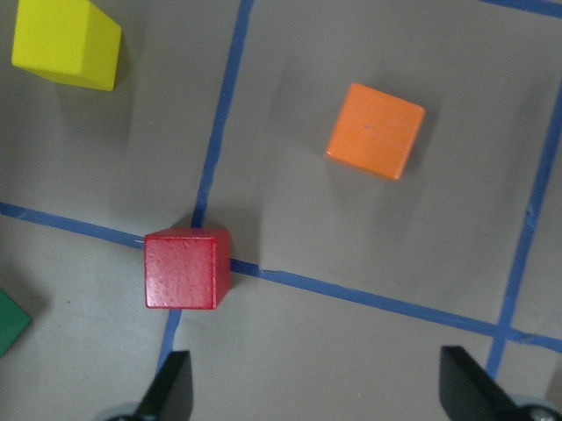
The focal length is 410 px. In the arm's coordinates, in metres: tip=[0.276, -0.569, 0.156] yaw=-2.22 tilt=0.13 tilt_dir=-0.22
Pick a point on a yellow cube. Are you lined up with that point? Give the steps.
Yellow cube: pixel (67, 41)
Going straight down, the gripper lands at: (310, 285)
Gap right in the picture ≈ -0.154 m
Gap up in the picture ≈ 0.173 m
Picture right, in the arm's axes = (cos(yaw), sin(yaw)) = (cos(-2.22), sin(-2.22)) = (-0.605, -0.797)
Picture up, in the arm's axes = (-sin(yaw), cos(yaw)) = (0.797, -0.605)
Move = gap right · picture right + gap up · picture up = -0.154 · (-0.605, -0.797) + 0.173 · (0.797, -0.605) = (0.231, 0.018) m
New position = tip + move = (0.276, -0.569) + (0.231, 0.018) = (0.507, -0.551) m
Length of the move = √(0.231² + 0.018²) = 0.232 m
Lined up (within 0.02 m)? 0.232 ≥ 0.02, so no
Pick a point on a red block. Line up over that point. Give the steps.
Red block: pixel (186, 259)
Going straight down, the gripper lands at: (310, 285)
Gap right in the picture ≈ -0.080 m
Gap up in the picture ≈ 0.028 m
Picture right, in the arm's axes = (cos(yaw), sin(yaw)) = (cos(-2.22), sin(-2.22)) = (-0.605, -0.797)
Picture up, in the arm's axes = (-sin(yaw), cos(yaw)) = (0.797, -0.605)
Move = gap right · picture right + gap up · picture up = -0.080 · (-0.605, -0.797) + 0.028 · (0.797, -0.605) = (0.071, 0.047) m
New position = tip + move = (0.276, -0.569) + (0.071, 0.047) = (0.347, -0.522) m
Length of the move = √(0.071² + 0.047²) = 0.085 m
Lined up already (within 0.02 m)? 0.085 ≥ 0.02, so no
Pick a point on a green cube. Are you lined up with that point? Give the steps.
Green cube: pixel (14, 319)
Going straight down, the gripper lands at: (310, 285)
Gap right in the picture ≈ -0.230 m
Gap up in the picture ≈ -0.021 m
Picture right, in the arm's axes = (cos(yaw), sin(yaw)) = (cos(-2.22), sin(-2.22)) = (-0.605, -0.797)
Picture up, in the arm's axes = (-sin(yaw), cos(yaw)) = (0.797, -0.605)
Move = gap right · picture right + gap up · picture up = -0.230 · (-0.605, -0.797) + (-0.021) · (0.797, -0.605) = (0.122, 0.196) m
New position = tip + move = (0.276, -0.569) + (0.122, 0.196) = (0.398, -0.373) m
Length of the move = √(0.122² + 0.196²) = 0.231 m
Lined up (within 0.02 m)? 0.231 ≥ 0.02, so no
